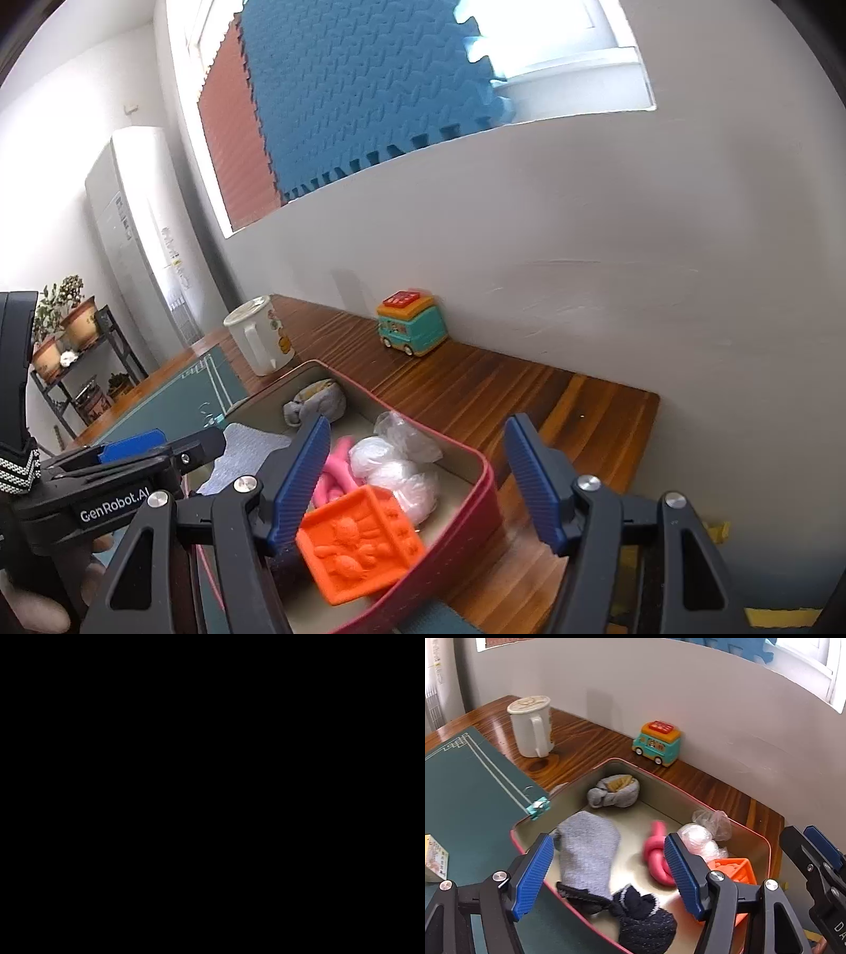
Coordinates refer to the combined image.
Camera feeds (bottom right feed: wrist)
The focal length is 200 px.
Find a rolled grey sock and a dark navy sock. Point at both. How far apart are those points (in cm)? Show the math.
Rolled grey sock: pixel (614, 795), depth: about 25.5 cm
Dark navy sock: pixel (645, 922), depth: about 13.2 cm
Gap across the image: about 10.0 cm
Depth gap = 25.5 - 13.2 = 12.3 cm
Distance = sqrt(gap across the image^2 + depth gap^2) = sqrt(10.0^2 + 12.3^2) = 15.9 cm
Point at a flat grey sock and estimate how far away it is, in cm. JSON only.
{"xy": [589, 847], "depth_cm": 17.0}
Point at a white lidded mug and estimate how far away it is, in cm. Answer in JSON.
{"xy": [531, 727], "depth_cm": 32.2}
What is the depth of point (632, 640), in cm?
30.3
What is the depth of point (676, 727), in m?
0.347
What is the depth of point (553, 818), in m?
0.235
